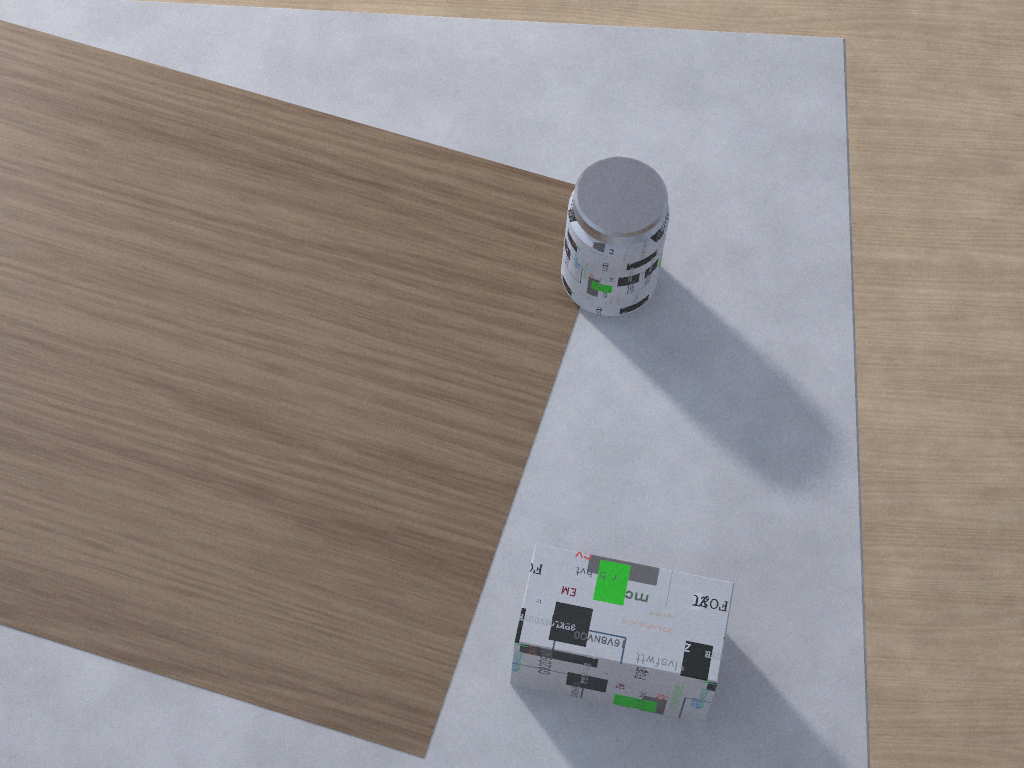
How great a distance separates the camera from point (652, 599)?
1.39 metres

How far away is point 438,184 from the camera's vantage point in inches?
63.25

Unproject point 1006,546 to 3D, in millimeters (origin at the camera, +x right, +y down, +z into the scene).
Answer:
(477, 157, 2246)

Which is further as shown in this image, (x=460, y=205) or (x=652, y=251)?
(x=460, y=205)

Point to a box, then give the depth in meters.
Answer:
[621,633], 1.383 meters

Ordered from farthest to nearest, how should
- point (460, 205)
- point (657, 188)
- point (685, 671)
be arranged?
point (460, 205)
point (657, 188)
point (685, 671)

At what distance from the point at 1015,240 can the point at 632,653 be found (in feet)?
3.81

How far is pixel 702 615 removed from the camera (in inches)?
54.71

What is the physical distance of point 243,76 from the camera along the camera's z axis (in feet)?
5.39

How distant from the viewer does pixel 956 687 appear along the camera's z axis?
2178 millimetres

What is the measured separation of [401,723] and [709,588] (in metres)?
0.21

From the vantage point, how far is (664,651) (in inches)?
54.27

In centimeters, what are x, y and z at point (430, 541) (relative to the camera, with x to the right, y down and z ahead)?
(-5.2, 10.0, 148.4)

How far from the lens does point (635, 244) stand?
148.5 cm

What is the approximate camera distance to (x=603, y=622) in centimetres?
138.5

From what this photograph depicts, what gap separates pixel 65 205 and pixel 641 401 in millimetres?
415

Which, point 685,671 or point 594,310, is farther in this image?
point 594,310

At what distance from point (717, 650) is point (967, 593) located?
89.9 cm
